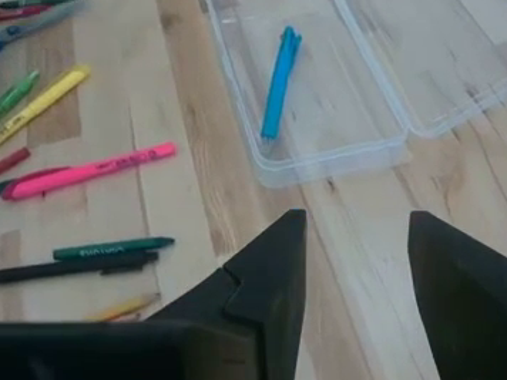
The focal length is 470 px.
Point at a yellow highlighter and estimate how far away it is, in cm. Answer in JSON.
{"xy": [74, 76], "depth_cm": 42.9}
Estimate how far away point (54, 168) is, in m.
0.38
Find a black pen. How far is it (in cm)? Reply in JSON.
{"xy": [128, 261], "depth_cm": 33.8}
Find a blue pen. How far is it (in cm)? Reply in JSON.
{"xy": [286, 59], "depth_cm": 43.1}
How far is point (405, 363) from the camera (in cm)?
30.6
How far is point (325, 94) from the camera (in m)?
0.43
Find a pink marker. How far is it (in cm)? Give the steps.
Pixel: (49, 180)
Edge pixels: (3, 192), (175, 144)
Apparent size = sqrt((175 - 3)**2 + (192 - 144)**2) = 179 px
Physical size ~ 13.8 cm
Distance = focal length * physical size / apparent size = 470 * 13.8 / 179 = 36.2 cm
